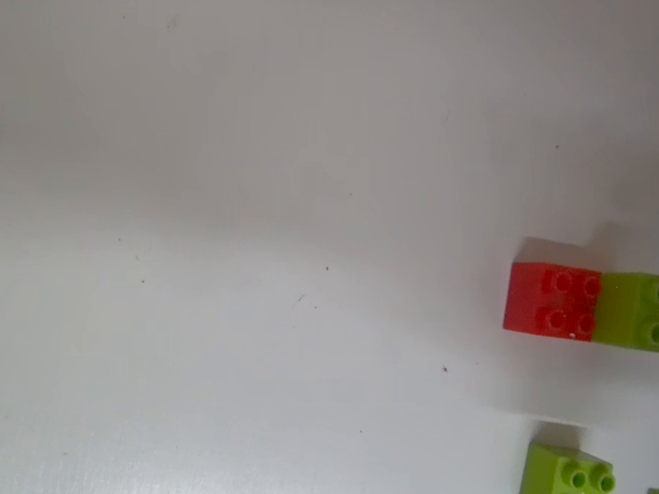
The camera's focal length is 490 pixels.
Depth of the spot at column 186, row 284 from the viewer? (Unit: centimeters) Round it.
Depth: 21 centimeters.
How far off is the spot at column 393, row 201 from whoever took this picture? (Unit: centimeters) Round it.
The camera is 25 centimeters from the spot at column 393, row 201.
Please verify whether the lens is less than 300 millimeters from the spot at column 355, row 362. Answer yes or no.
yes
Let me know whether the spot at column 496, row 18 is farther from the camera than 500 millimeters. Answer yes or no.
no
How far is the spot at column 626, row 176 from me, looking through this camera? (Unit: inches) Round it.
Close to 12 inches.
